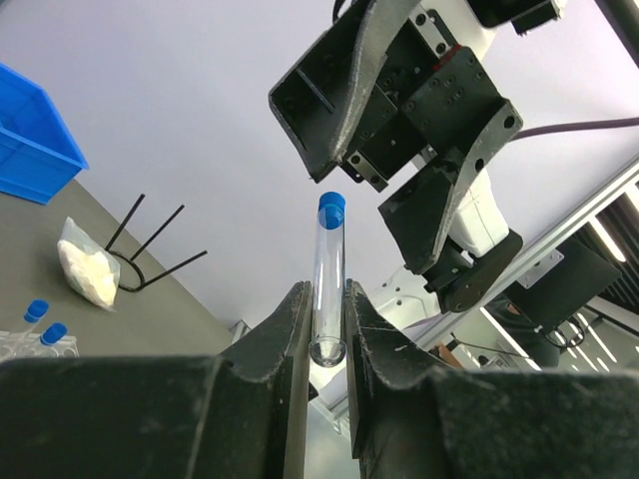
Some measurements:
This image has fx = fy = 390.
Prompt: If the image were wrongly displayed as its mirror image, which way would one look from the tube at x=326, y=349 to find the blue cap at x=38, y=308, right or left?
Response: right

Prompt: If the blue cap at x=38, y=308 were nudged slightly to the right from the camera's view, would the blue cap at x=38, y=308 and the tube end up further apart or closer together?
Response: closer together

